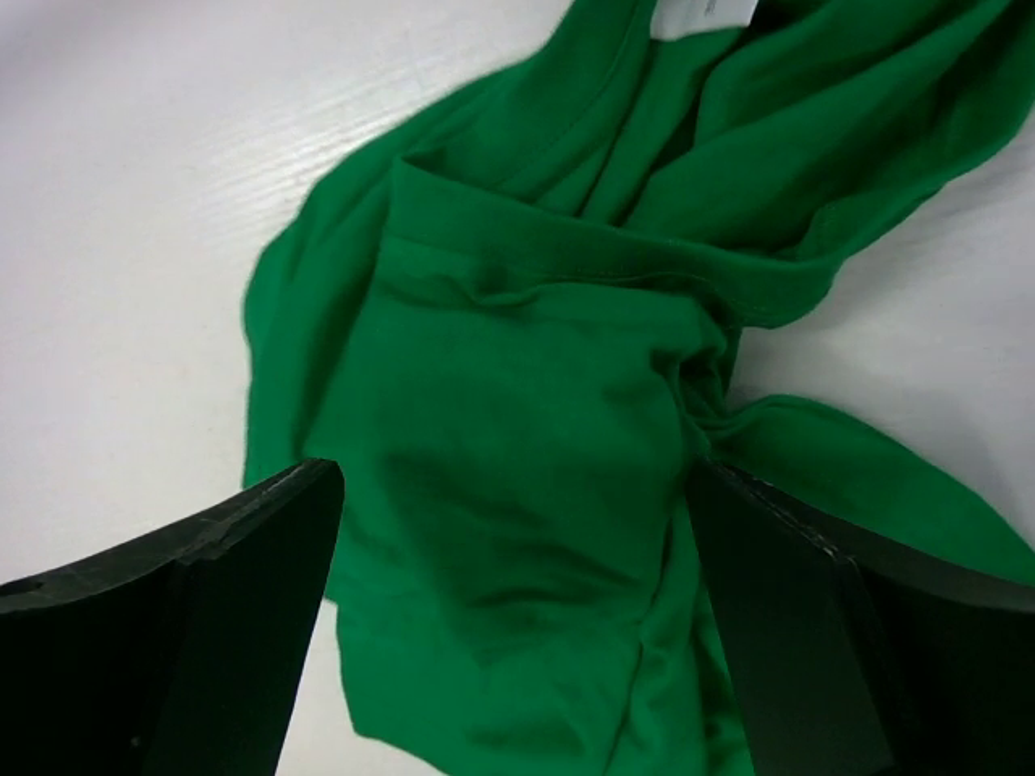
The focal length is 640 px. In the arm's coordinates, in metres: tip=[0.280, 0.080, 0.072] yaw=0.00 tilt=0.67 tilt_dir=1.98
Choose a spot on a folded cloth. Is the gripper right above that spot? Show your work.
Folded cloth: at (536, 372)
Spot straight below the gripper: (533, 450)
Gap right in the image ≈ 0.000 m
Gap up in the image ≈ 0.020 m
Image right, in the arm's axes = (cos(yaw), sin(yaw)) = (cos(0.00), sin(0.00)) = (1.000, 0.000)
Image up, in the arm's axes = (-sin(yaw), cos(yaw)) = (0.000, 1.000)
Move = gap right · image right + gap up · image up = 0.000 · (1.000, 0.000) + 0.020 · (0.000, 1.000) = (0.000, 0.020) m
Target = tip + move = (0.280, 0.080) + (0.000, 0.020) = (0.280, 0.100) m
Distance to move = √(0.000² + 0.020²) = 0.02000 m
Lined up (within 0.02 m)? 0.02000 ≥ 0.02, so no
